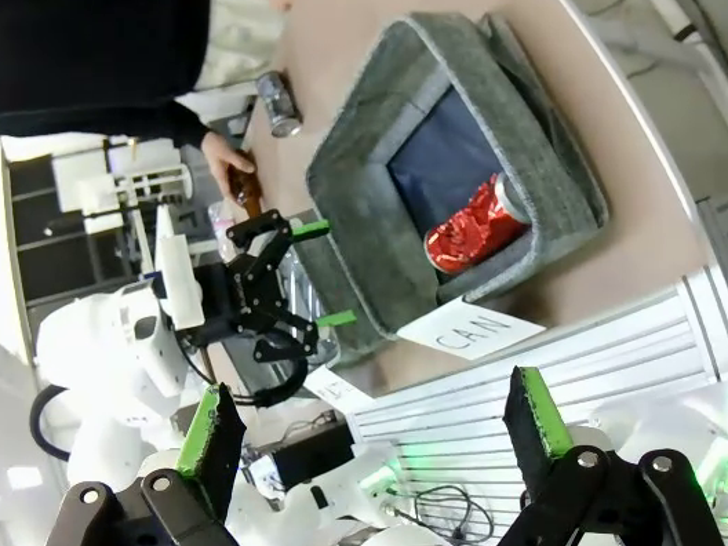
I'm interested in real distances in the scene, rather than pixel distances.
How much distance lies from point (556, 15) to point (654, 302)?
31.2 centimetres

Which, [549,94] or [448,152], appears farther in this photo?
[448,152]

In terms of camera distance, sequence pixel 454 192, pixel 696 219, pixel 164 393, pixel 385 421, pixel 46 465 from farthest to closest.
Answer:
pixel 46 465 > pixel 385 421 > pixel 454 192 > pixel 164 393 > pixel 696 219

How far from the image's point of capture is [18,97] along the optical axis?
0.755 meters

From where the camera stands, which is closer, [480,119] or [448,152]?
[480,119]

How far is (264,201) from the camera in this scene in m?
1.018

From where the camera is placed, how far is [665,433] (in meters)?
0.465

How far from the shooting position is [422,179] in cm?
55.1

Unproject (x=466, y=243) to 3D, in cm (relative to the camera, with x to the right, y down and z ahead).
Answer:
(9.2, -2.6, 44.3)

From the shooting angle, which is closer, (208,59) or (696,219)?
(696,219)

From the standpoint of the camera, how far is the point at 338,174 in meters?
0.593

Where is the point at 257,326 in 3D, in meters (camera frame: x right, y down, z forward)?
(-0.101, 0.050, 0.467)

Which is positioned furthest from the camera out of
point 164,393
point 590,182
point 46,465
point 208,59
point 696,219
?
point 46,465

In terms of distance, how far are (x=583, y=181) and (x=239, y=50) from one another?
2.553ft

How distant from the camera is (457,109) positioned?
0.468 meters

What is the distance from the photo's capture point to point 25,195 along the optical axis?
5.479 metres

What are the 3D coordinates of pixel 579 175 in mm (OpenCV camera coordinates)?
(173, -78, 373)

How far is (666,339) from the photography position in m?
0.473

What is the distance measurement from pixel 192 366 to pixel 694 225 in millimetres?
449

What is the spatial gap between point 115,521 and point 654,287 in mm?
374

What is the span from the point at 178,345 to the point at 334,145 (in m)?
0.265

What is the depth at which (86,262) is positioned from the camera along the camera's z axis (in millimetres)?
5660

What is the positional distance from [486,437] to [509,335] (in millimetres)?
399
